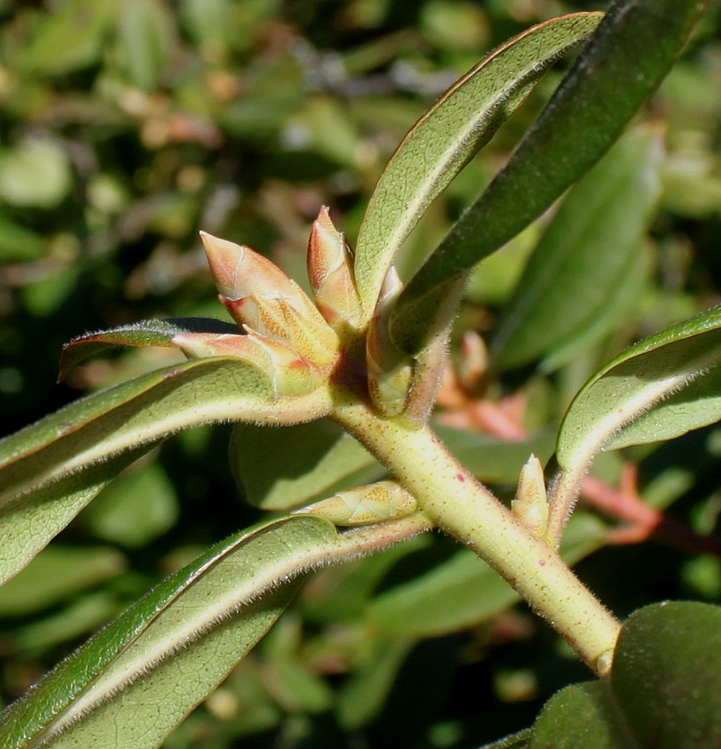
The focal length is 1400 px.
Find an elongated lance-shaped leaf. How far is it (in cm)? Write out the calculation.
Location: (455, 140)
Endpoints: (355, 270), (577, 13)
Size in the image = √((577 − 355)² + (270 − 13)²) = 340 px
Actual size ≈ 2.2 cm
Distance = focal length × actual size ÷ size in the image = 1400 × 2.2 ÷ 340 = 9.1 cm
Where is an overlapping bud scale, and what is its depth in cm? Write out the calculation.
Location: (269, 301)
Endpoints: (201, 234), (334, 361)
Size in the image = √((334 − 201)² + (361 − 234)²) = 184 px
Actual size ≈ 1.2 cm
Distance = focal length × actual size ÷ size in the image = 1400 × 1.2 ÷ 184 = 9.1 cm
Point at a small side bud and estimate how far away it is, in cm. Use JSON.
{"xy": [386, 355], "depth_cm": 8.6}
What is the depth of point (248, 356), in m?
0.09
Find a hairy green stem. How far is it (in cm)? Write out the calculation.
Location: (487, 530)
Endpoints: (339, 406), (611, 647)
Size in the image = √((611 − 339)² + (647 − 406)²) = 363 px
Actual size ≈ 2.3 cm
Distance = focal length × actual size ÷ size in the image = 1400 × 2.3 ÷ 363 = 8.9 cm
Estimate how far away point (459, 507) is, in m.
0.09
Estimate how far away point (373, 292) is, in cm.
8.9
